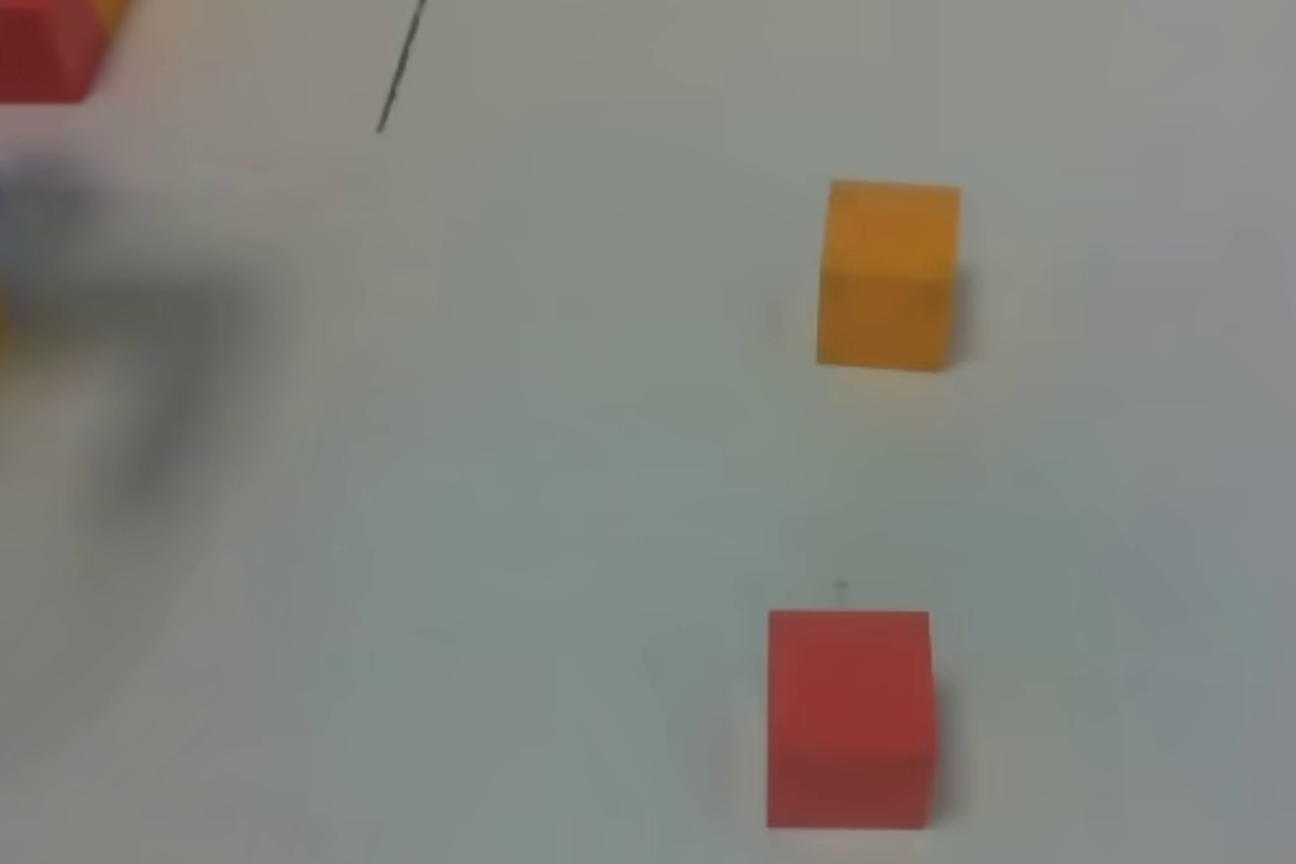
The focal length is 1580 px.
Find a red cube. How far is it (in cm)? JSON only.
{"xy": [852, 719], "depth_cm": 37.1}
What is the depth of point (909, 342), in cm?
49.6
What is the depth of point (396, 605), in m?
0.44
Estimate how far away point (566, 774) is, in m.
0.41
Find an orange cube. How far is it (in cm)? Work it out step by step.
Position in the image: (893, 277)
Opposite edges: (883, 367), (894, 182)
Span in pixels = √((894 - 883)² + (367 - 182)²) = 185 px
Actual span ≈ 5.6 cm
Distance = focal length · actual span / span in pixels = 1580 · 5.6 / 185 = 47.8 cm
